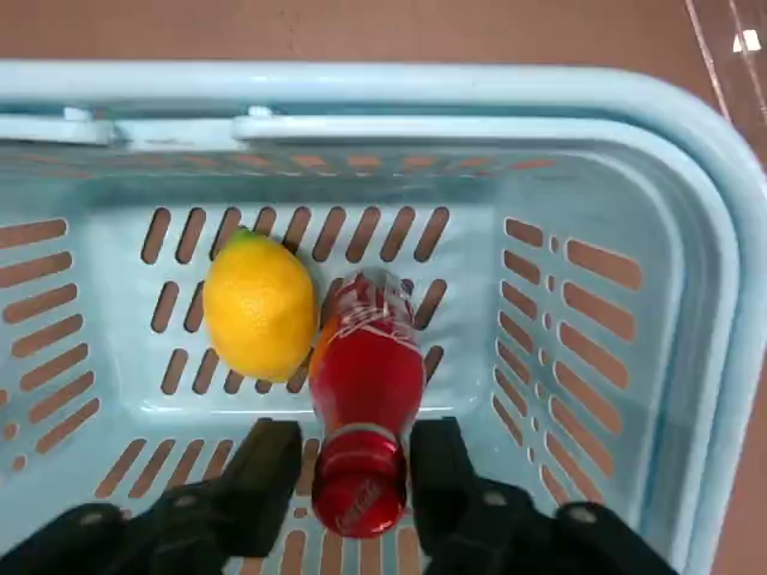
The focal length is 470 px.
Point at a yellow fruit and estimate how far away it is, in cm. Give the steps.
Location: (259, 304)
Opposite edges: (237, 370), (283, 246)
Size in pixels = sqrt((283 - 237)^2 + (370 - 246)^2) = 132 px
Physical size: about 7.6 cm
Distance from the camera = focal length * physical size / size in pixels = 470 * 7.6 / 132 = 27.1 cm
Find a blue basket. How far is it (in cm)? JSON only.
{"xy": [671, 238], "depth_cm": 13.7}
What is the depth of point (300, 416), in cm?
32.5
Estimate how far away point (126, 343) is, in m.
0.308
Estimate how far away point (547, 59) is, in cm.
27.1
